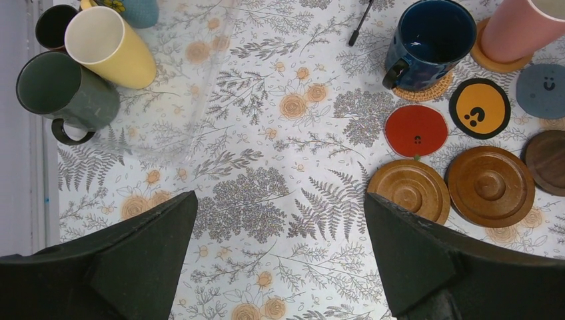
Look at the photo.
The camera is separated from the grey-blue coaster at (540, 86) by 0.405 m.
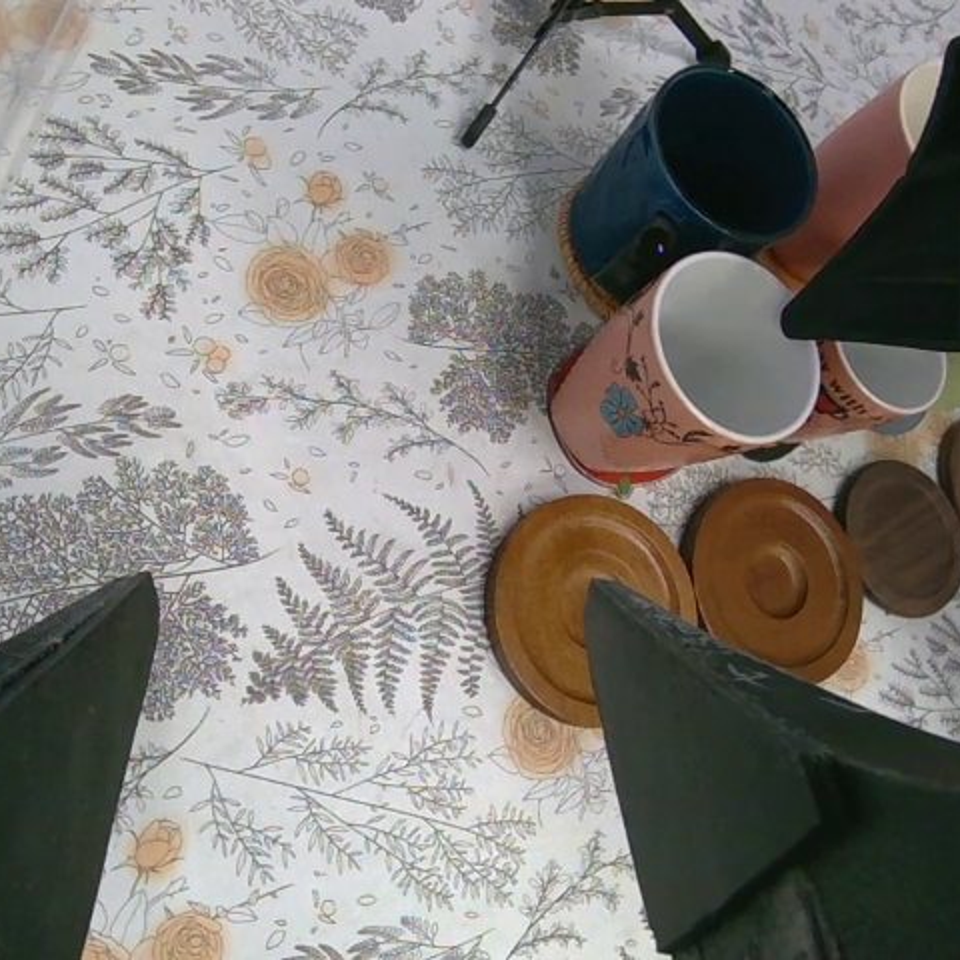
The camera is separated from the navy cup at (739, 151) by 0.420 m.
